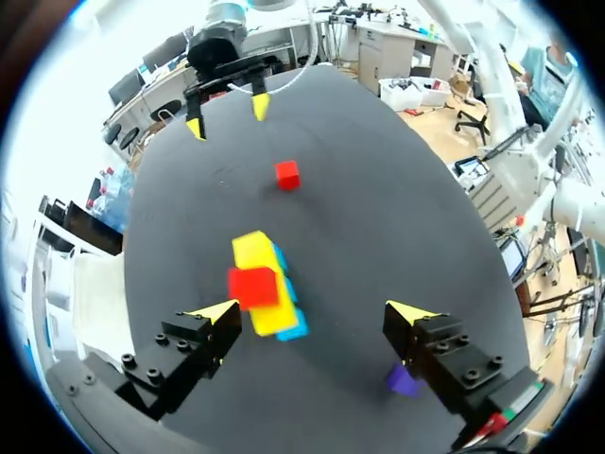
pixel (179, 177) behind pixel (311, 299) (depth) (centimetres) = 12
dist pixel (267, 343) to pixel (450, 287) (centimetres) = 26
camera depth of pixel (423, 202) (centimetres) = 27
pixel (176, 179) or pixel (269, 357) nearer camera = pixel (269, 357)
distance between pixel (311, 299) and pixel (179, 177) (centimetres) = 37
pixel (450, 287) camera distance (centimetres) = 22
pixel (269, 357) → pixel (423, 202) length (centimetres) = 31
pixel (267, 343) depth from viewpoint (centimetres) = 22
